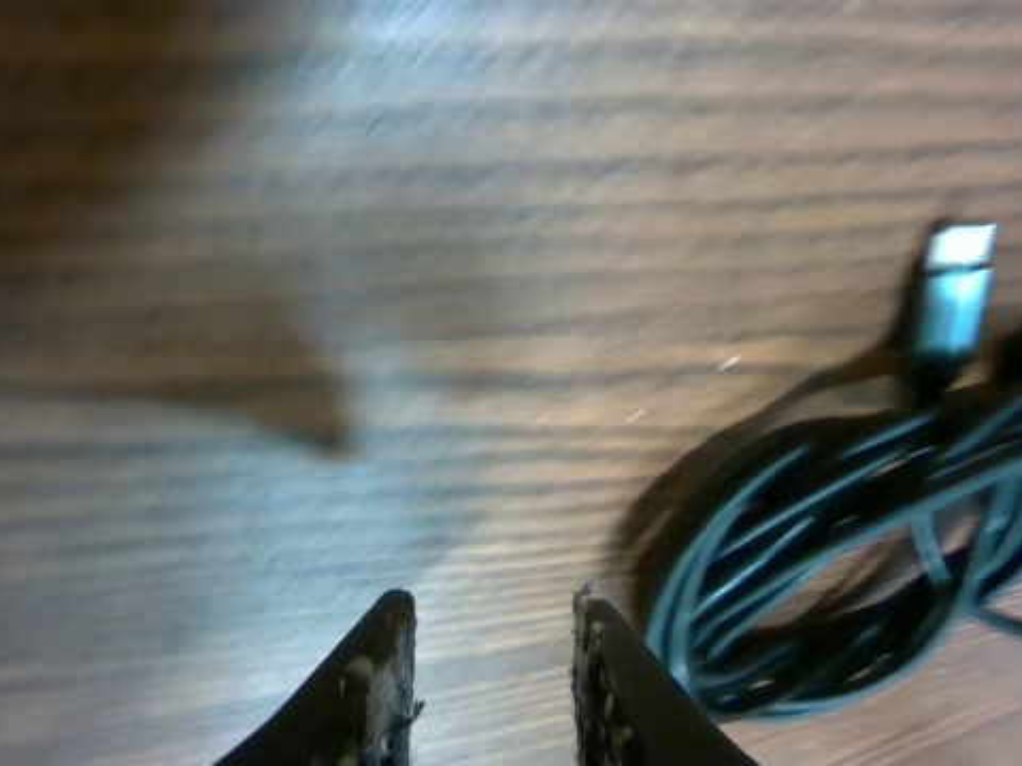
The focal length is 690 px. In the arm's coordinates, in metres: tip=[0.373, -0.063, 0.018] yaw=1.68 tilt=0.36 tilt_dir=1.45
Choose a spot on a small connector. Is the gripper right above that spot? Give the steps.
Small connector: at (954, 275)
Going straight down, the gripper lands at: (442, 502)
Error right in the image ≈ 0.097 m
Error up in the image ≈ 0.032 m
Image right, in the arm's axes = (cos(yaw), sin(yaw)) = (cos(1.68), sin(1.68)) = (-0.109, 0.994)
Image up, in the arm's axes = (-sin(yaw), cos(yaw)) = (-0.994, -0.109)
Move = error right * image right + error up * image up = 0.097 * (-0.109, 0.994) + 0.032 * (-0.994, -0.109) = (-0.042, 0.093) m
Goal = tip + move = (0.373, -0.063) + (-0.042, 0.093) = (0.331, 0.030) m
Distance to move = sqrt((-0.042)^2 + 0.093^2) = 0.102 m
Lined up (within 0.02 m)? 0.102 >= 0.02, so no
